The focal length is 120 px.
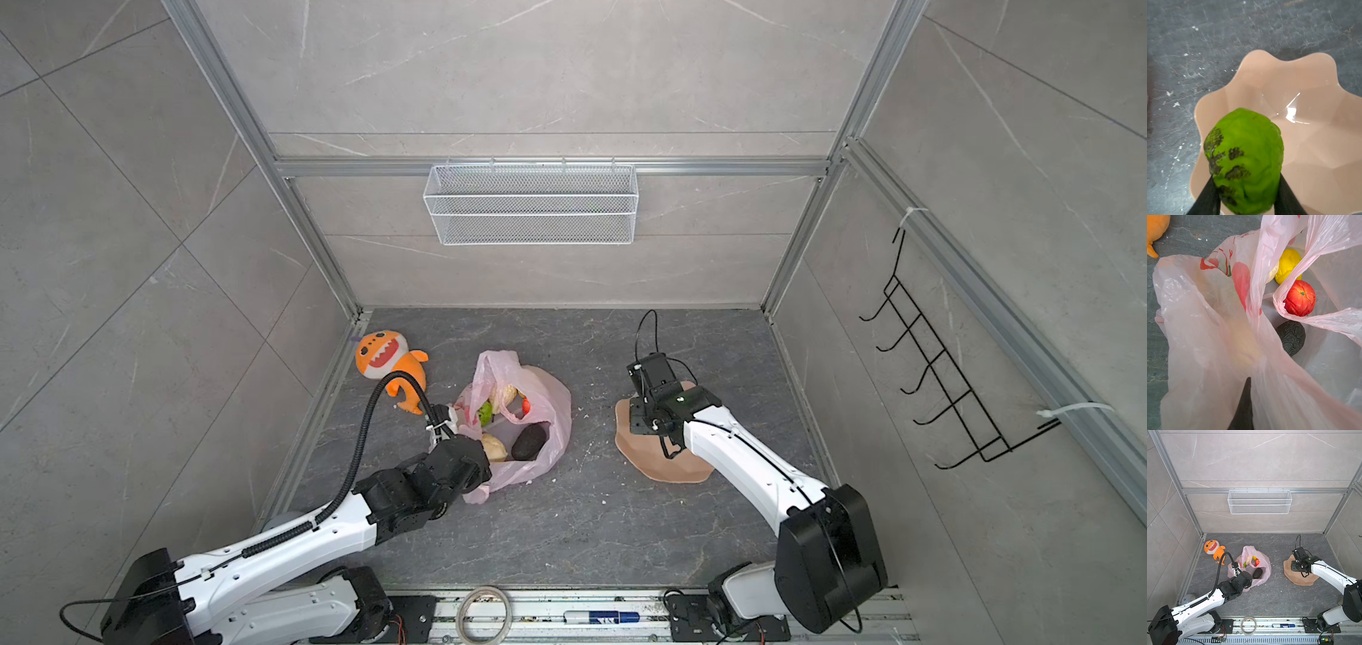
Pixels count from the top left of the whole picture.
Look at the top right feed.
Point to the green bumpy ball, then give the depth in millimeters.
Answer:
(1244, 154), 66 millimeters

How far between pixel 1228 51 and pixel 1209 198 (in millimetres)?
224

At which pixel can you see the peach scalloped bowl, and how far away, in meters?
(1325,104), 0.194 meters

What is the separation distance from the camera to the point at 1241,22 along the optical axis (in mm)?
236

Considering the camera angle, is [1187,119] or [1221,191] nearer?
[1221,191]

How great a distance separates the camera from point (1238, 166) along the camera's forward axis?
2.56 inches

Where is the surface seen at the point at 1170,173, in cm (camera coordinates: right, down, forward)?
(-14.7, 10.8, 20.3)

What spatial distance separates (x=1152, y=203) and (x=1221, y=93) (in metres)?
0.217

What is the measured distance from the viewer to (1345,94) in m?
0.179

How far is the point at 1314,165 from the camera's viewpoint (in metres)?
0.204

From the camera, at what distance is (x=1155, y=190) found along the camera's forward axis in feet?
0.653

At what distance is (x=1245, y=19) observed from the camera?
23.8cm

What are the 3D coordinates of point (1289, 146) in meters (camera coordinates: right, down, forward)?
(0.061, 0.064, 0.213)

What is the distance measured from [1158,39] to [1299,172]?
0.344m

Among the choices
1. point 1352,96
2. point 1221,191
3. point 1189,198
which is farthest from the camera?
point 1189,198

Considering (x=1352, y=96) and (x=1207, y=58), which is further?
(x=1207, y=58)

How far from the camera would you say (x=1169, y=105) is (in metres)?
0.213

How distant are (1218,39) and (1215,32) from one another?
14mm

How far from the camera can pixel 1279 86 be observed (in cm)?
20.2
